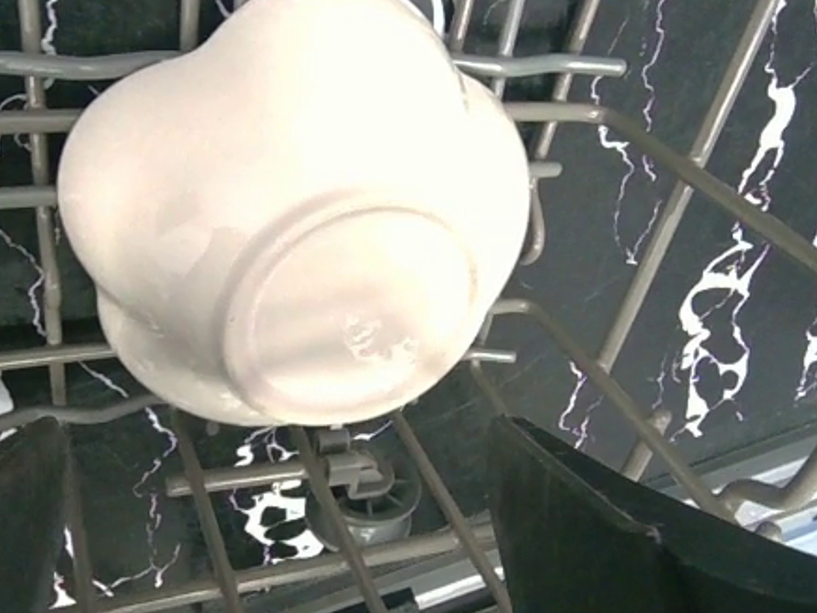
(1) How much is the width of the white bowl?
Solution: 8.4 cm
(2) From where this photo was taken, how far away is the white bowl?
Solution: 12.5 cm
